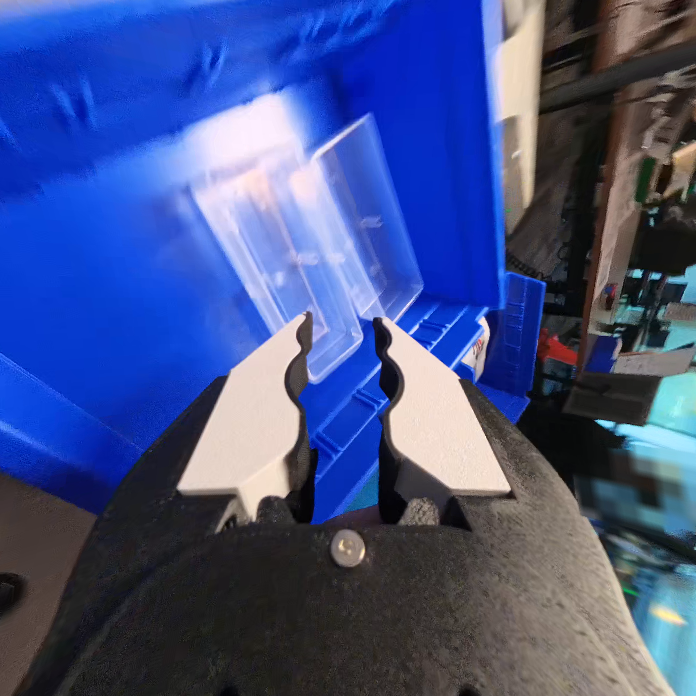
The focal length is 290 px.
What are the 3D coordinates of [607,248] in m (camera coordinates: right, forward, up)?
(1.271, 1.428, 0.487)

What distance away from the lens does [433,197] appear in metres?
0.229

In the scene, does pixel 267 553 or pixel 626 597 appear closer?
pixel 267 553

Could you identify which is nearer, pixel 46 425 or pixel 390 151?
pixel 46 425

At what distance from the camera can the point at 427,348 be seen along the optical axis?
244 millimetres

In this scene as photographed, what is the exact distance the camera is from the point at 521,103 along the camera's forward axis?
1.242 ft

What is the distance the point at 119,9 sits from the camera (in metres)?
0.067

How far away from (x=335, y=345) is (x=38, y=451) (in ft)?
0.558

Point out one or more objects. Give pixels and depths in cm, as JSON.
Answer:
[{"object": "blue bin", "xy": [433, 150], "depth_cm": 20.6}]

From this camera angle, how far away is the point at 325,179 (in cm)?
22.0

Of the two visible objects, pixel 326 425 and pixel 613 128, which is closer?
pixel 326 425

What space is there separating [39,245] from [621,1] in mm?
1677

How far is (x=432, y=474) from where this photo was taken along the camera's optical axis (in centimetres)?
6.7

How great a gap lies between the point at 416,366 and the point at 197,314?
0.154 m

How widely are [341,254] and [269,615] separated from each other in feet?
0.760

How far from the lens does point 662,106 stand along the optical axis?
3.888 ft

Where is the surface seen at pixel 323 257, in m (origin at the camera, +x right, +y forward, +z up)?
(-0.020, 0.234, 0.073)

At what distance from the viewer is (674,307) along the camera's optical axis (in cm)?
412.4
